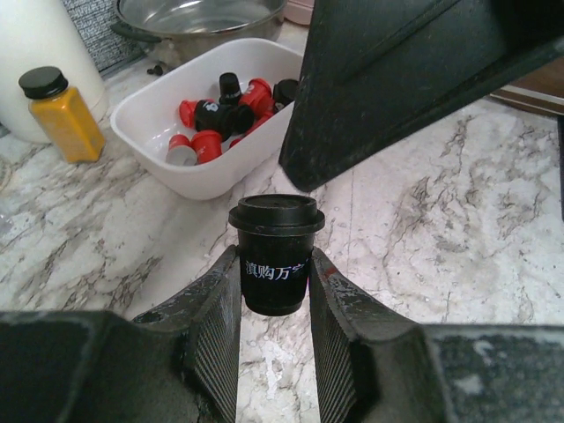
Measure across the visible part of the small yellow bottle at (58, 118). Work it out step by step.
Real size ≈ 5.4 cm
Opposite edges: (42, 129), (84, 101)
Apparent size = √((84 - 42)² + (129 - 101)²) = 50 px
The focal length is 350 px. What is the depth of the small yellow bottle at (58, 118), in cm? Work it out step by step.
Depth = focal length · real size / apparent size = 350 · 5.4 / 50 = 37.8 cm
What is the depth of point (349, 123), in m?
0.10
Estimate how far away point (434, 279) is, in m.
0.32
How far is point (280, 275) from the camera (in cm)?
12.5
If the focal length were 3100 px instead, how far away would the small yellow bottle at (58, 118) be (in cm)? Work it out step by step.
Depth = focal length · real size / apparent size = 3100 · 5.4 / 50 = 334.8 cm
